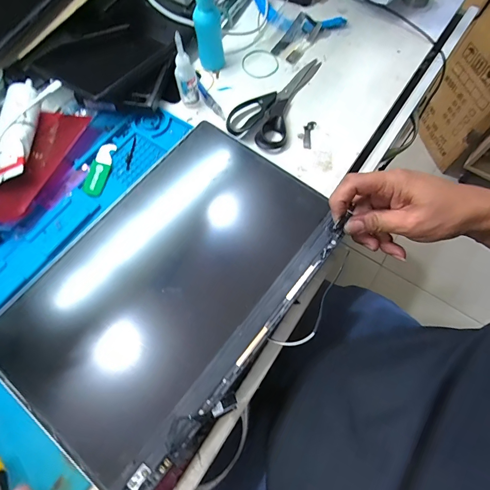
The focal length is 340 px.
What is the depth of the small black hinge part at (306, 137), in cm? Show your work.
Edges: (311, 121), (304, 148)
True size parallel to the image plane ~ 3.6 cm
Size in the image = sqrt((311 - 304)**2 + (148 - 121)**2) = 28 px
Depth = focal length * true size / size in the image = 340 * 3.6 / 28 = 43.7 cm
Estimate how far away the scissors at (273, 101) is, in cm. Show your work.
Edges: (315, 59), (273, 151)
True size parallel to the image plane ~ 13.6 cm
Size in the image = sqrt((315 - 273)**2 + (151 - 59)**2) = 101 px
Depth = focal length * true size / size in the image = 340 * 13.6 / 101 = 45.8 cm
